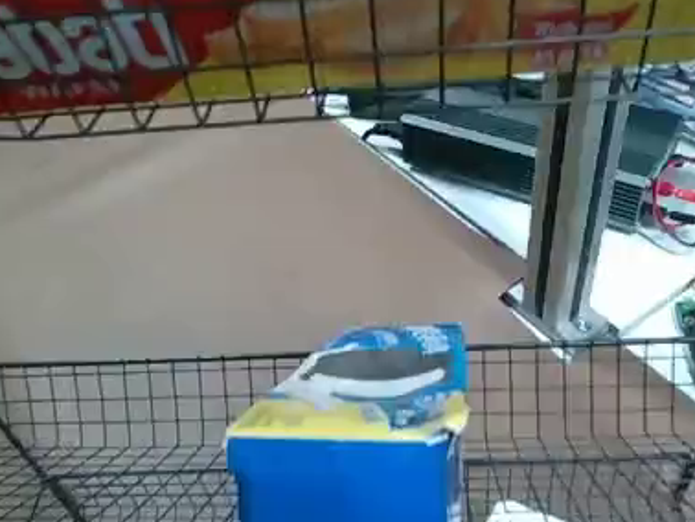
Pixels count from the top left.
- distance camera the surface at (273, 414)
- 19.1 cm
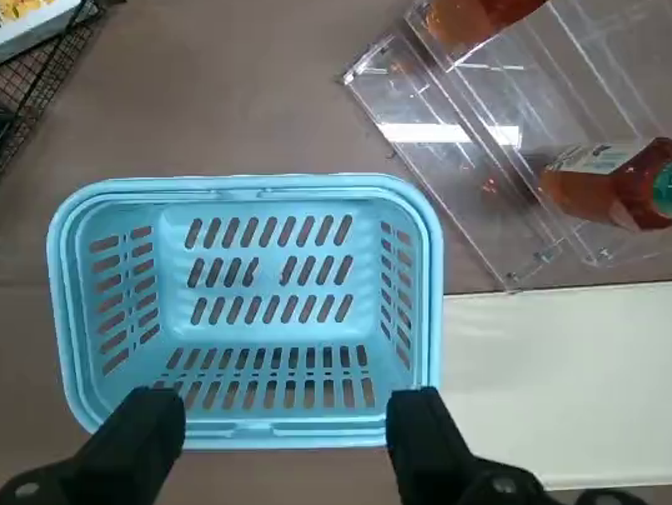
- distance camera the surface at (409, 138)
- 55.1 cm
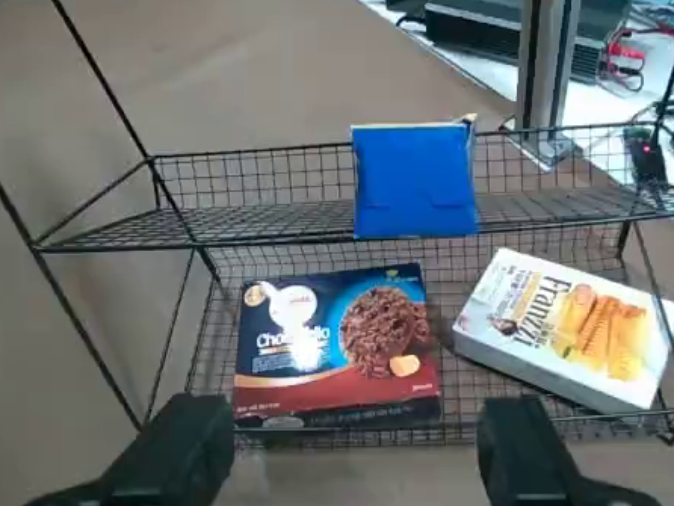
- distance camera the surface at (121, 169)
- 74.4 cm
